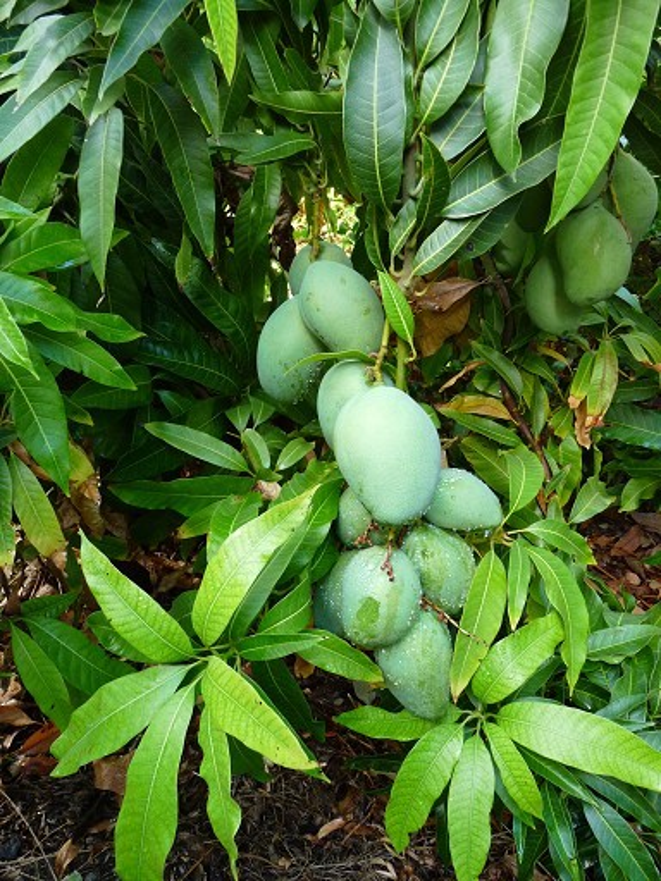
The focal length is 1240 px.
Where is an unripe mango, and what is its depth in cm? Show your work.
Location: (388, 453)
Edge pixels: (369, 389), (408, 520)
Apparent size = √((408 - 369)² + (520 - 389)²) = 137 px
True size ≈ 11.3 cm
Distance = focal length · true size / apparent size = 1240 · 11.3 / 137 = 102.3 cm
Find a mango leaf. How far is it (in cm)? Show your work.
Location: (376, 109)
Edge pixels: (370, 7), (377, 203)
Apparent size = √((377 - 370)² + (203 - 7)²) = 196 px
True size ≈ 17.1 cm
Distance = focal length · true size / apparent size = 1240 · 17.1 / 196 = 108.2 cm
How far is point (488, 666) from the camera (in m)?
1.146
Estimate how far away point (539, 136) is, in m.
1.073
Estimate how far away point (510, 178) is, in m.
1.085
